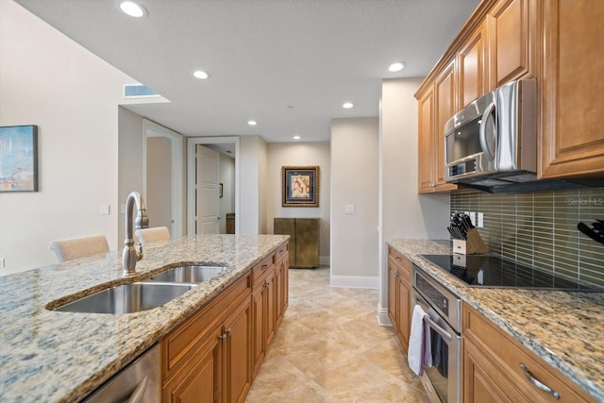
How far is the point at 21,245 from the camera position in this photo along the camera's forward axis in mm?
3582

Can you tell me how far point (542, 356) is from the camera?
67cm

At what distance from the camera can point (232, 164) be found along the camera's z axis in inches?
291

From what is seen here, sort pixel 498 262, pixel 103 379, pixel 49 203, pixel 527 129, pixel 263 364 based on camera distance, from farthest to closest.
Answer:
1. pixel 49 203
2. pixel 263 364
3. pixel 498 262
4. pixel 527 129
5. pixel 103 379

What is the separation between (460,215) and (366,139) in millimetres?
2052

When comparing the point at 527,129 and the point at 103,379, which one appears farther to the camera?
the point at 527,129

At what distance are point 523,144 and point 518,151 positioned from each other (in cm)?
3

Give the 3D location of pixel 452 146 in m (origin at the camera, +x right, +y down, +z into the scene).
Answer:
(1.00, -0.36, 1.71)

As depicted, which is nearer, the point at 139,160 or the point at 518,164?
the point at 518,164

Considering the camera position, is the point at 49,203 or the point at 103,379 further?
the point at 49,203

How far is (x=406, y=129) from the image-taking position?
263 cm

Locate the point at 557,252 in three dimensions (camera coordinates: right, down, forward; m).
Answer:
(1.30, 0.26, 1.32)

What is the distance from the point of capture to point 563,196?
128 cm

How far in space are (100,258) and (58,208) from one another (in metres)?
2.75

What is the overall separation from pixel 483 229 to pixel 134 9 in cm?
289

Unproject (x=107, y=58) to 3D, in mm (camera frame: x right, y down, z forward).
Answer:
(-1663, -1224, 2201)

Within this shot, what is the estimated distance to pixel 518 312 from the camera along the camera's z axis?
34.6 inches

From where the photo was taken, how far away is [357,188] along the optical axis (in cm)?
371

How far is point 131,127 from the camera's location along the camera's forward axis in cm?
357

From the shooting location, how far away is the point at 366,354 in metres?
2.15

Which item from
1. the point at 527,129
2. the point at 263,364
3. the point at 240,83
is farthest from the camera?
the point at 240,83

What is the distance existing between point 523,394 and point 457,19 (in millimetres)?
2118

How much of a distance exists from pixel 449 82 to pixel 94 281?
248 centimetres
